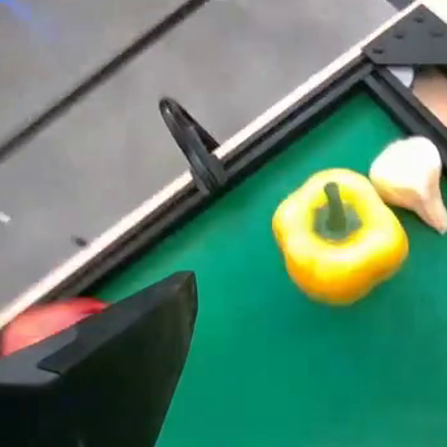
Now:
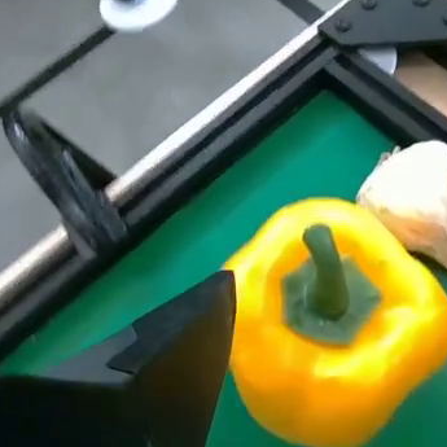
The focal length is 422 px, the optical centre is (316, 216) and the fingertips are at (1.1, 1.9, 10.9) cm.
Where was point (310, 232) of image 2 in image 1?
[327, 186]
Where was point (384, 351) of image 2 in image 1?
[360, 251]
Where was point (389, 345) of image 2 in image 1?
[363, 248]
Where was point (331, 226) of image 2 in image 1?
[338, 184]
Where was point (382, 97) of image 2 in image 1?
[399, 103]
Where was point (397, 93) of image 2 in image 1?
[409, 101]
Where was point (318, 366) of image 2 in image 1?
[326, 251]
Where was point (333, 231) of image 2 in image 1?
[339, 186]
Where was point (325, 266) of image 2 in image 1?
[333, 204]
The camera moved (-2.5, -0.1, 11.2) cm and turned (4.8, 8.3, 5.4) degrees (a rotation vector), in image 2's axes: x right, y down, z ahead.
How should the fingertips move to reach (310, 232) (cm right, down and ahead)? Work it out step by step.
Same point in image 1: (327, 186)
Lens distortion: small
With the camera's turn undone = (327, 186) rotated by (-4.8, -8.3, -5.4) degrees = (265, 223)
Disparity in x = 265 - 310 = -45 px
Pixels from centre = 265 - 316 = -51 px
Depth = (focal length * move right - pixels from centre * move ahead) / disparity = (422 * (-2.5) - (-51) * 11.2) / (-45) = (-1055 - (-571.2)) / (-45) = -483.8 / (-45) = 10.8 cm
Right of the camera = (x - centre x) * depth / focal length = (310 - 316) * 10.8 / 422 = -0.2 cm
Down from the camera = (y - centre y) * depth / focal length = (232 - 216) * 10.8 / 422 = 0.4 cm
Offset = (right, down, depth) - fingertips = (-0.2, 0.4, 10.8) - (1.1, 1.9, 10.9) = (-1.3, -1.5, -0.1) cm
If I closed now, would that point be between the fingertips? maybe
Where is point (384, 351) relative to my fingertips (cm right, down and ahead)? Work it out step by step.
Same point in image 1: (360, 251)
Lens distortion: small
With the camera's turn undone = (360, 251) rotated by (-4.8, -8.3, -5.4) degrees = (304, 285)
Disparity in x = 304 - 384 = -80 px
Pixels from centre = 304 - 316 = -12 px
Depth = (focal length * move right - pixels from centre * move ahead) / disparity = (422 * (-2.5) - (-12) * 11.2) / (-80) = (-1055 - (-134.4)) / (-80) = -920.6 / (-80) = 11.5 cm
Right of the camera = (x - centre x) * depth / focal length = (384 - 316) * 11.5 / 422 = 1.9 cm
Down from the camera = (y - centre y) * depth / focal length = (351 - 216) * 11.5 / 422 = 3.7 cm
Offset = (right, down, depth) - fingertips = (1.9, 3.7, 11.5) - (1.1, 1.9, 10.9) = (0.8, 1.8, 0.6) cm
If I closed now, would that point be between the fingertips? no
